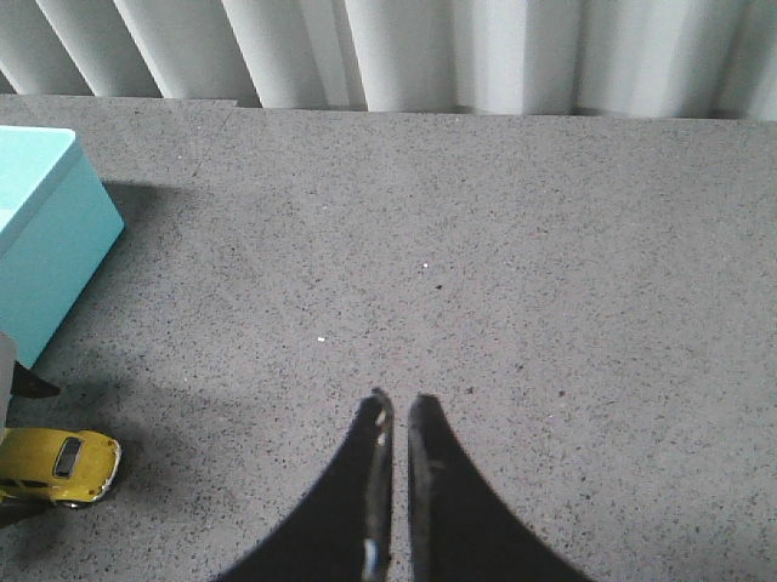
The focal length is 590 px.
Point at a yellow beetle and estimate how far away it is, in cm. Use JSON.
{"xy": [63, 467], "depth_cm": 37.2}
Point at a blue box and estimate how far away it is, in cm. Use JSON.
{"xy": [61, 221], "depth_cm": 47.2}
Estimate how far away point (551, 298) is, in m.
0.44
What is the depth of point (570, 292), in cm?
44.2
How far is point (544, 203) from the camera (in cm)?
50.2
